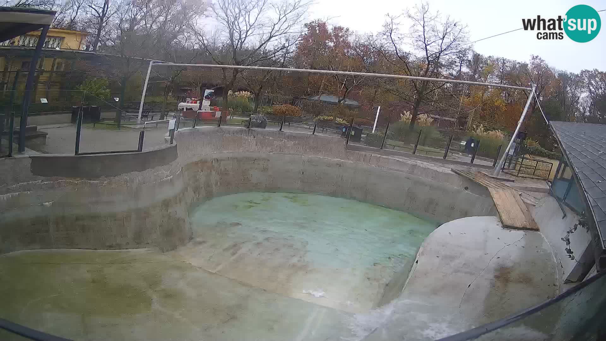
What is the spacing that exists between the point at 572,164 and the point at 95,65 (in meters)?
15.7

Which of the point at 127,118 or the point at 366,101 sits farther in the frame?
the point at 366,101

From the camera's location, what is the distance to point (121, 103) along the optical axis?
16.7m

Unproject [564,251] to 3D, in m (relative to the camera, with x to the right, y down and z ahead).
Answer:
(4.50, 1.40, 7.40)

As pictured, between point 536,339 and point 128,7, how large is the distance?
20.9m

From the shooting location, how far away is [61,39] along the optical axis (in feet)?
57.0

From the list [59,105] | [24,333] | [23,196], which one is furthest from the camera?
[59,105]

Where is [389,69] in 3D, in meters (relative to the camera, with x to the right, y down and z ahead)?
(5.96, -7.01, 29.84)

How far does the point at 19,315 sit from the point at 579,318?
21.3 ft

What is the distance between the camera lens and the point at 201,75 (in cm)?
2628

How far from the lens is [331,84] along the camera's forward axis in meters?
31.3

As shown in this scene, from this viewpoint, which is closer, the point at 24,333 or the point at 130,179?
the point at 24,333

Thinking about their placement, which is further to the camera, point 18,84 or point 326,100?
point 326,100

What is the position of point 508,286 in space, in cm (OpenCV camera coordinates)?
(330, 187, 691)

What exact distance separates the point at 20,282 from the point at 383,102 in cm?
2583

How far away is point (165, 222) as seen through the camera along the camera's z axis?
34.7ft

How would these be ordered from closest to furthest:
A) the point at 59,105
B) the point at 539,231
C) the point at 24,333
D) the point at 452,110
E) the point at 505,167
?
the point at 24,333 < the point at 539,231 < the point at 59,105 < the point at 505,167 < the point at 452,110

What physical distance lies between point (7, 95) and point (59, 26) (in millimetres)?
11170

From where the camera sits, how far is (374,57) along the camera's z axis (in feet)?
103

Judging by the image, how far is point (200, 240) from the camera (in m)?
11.5

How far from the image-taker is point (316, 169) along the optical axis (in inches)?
749

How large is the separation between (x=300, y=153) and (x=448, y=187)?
6.41m

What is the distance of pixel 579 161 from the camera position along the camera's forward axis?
6.38 meters
